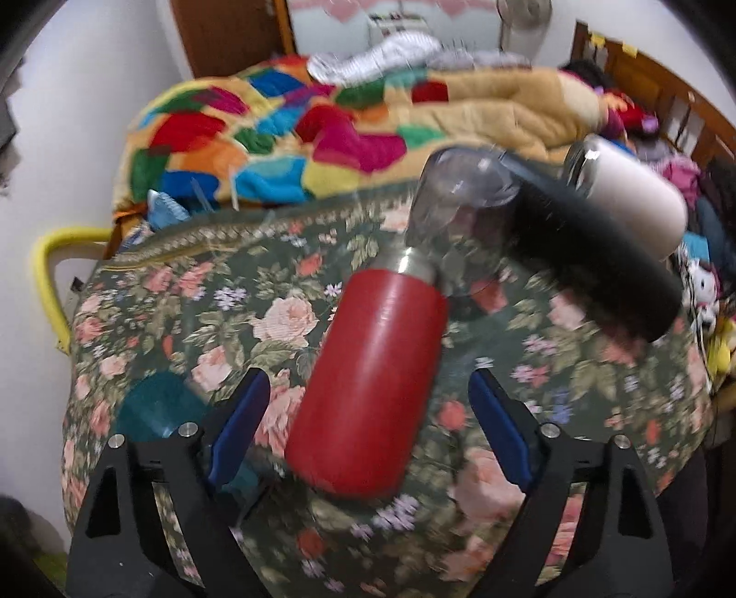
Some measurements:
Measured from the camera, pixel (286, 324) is 8 inches away.
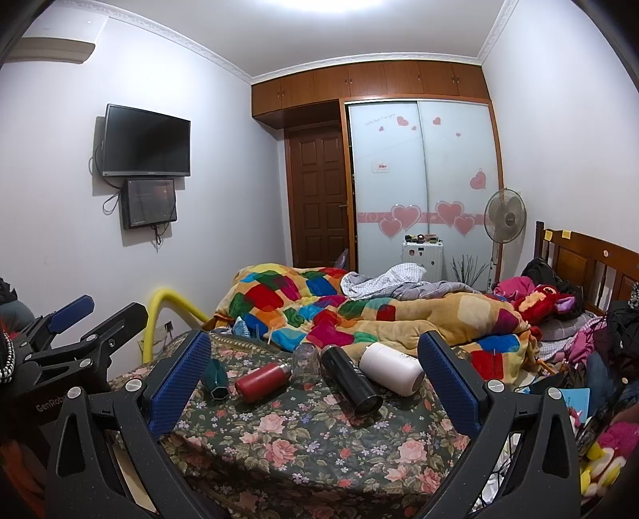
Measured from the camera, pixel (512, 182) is 63 inches away.
